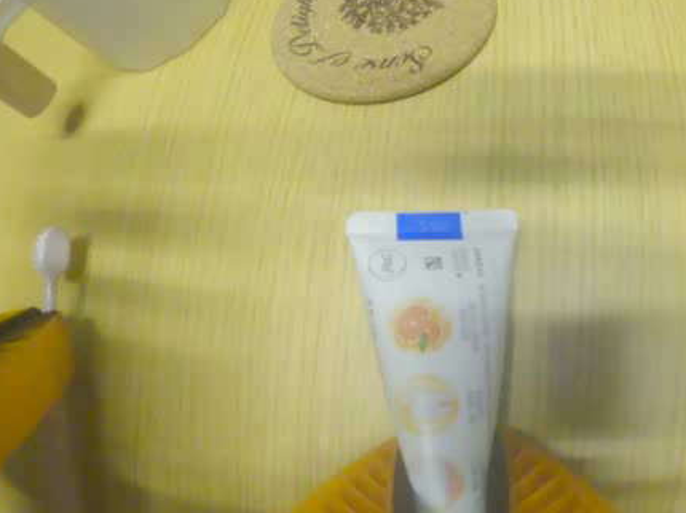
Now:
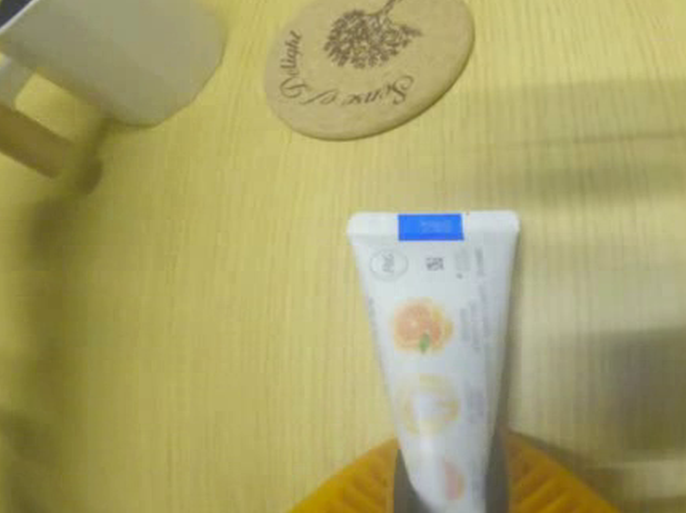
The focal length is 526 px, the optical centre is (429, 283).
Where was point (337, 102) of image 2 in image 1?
[349, 65]
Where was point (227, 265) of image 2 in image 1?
[216, 224]
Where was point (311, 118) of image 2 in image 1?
[321, 78]
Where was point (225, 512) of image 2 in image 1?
[198, 483]
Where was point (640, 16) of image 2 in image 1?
[661, 15]
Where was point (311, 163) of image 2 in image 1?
[316, 125]
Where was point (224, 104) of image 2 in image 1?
[225, 57]
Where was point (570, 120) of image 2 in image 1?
[585, 108]
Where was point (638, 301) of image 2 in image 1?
[638, 292]
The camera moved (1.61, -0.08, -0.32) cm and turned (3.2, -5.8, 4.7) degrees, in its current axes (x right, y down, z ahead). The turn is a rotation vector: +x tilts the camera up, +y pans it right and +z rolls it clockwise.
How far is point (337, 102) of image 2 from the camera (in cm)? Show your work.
In image 1: (349, 65)
Lens distortion: too large to triangulate
Depth by eye ≈ 17.9 cm
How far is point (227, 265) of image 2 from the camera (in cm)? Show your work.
In image 1: (216, 224)
Lens distortion: too large to triangulate
Depth by eye ≈ 18.0 cm
